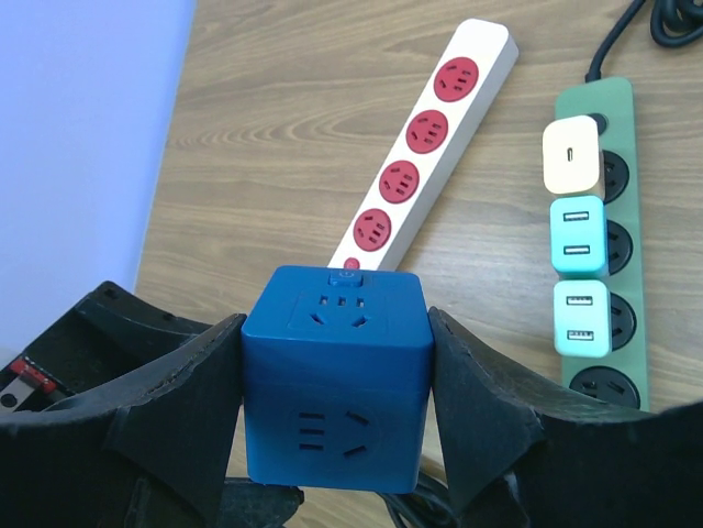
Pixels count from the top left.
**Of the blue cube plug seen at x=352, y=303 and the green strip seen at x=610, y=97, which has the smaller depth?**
blue cube plug

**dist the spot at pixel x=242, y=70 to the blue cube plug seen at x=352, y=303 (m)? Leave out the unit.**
0.487

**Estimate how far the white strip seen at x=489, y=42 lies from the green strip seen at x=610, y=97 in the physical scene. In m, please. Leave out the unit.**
0.100

